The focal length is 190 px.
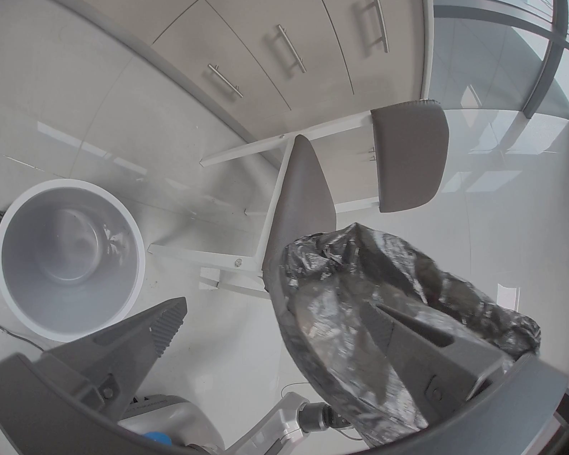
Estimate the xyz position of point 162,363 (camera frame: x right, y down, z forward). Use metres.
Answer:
(-0.405, 0.482, 0.478)

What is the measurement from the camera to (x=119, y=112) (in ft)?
1.122

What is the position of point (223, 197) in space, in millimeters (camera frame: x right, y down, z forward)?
(-260, -127, 755)

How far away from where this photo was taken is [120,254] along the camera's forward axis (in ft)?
0.918

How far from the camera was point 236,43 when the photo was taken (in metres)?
0.329

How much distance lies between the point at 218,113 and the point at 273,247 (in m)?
0.690

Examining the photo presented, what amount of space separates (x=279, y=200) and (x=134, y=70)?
62.9 centimetres

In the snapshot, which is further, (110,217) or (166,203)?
(166,203)

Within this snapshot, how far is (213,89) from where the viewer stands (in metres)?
0.486

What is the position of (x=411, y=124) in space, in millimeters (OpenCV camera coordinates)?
(294, -225, 339)

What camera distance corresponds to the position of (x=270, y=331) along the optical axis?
1.122 m

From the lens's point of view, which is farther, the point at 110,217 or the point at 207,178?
the point at 207,178

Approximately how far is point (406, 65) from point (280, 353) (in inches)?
65.86

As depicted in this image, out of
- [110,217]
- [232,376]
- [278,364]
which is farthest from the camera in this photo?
[278,364]

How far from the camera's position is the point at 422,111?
0.306 m

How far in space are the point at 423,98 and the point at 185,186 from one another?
33.60 inches

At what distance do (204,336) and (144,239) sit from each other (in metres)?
0.462

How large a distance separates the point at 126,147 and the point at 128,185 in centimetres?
11.1

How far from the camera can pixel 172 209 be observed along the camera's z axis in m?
0.543

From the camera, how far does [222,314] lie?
0.756 metres

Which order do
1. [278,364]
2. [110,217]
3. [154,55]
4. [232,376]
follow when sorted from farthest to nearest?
1. [278,364]
2. [232,376]
3. [154,55]
4. [110,217]

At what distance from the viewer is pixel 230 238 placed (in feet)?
2.635

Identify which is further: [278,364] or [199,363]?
[278,364]
